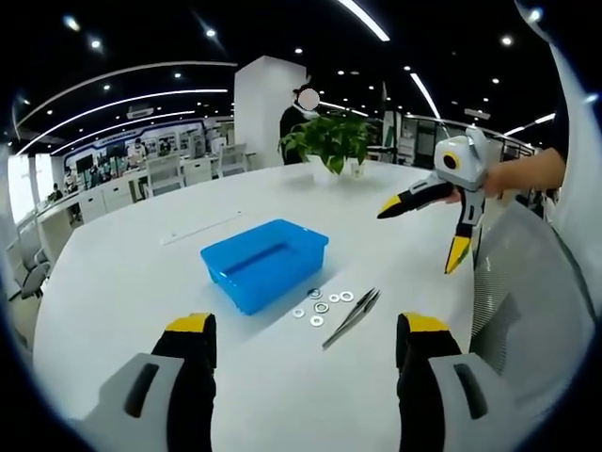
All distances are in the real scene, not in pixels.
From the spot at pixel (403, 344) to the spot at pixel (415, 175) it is 4.7 feet.
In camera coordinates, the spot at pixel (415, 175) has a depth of 4.0 feet.
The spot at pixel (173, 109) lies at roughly 13.4 feet from the camera.
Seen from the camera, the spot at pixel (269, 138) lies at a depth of 10.0 feet.
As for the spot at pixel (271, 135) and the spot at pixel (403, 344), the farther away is the spot at pixel (271, 135).
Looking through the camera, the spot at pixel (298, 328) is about 0.7 feet away.
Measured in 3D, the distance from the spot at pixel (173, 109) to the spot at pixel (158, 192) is 14.0 feet.
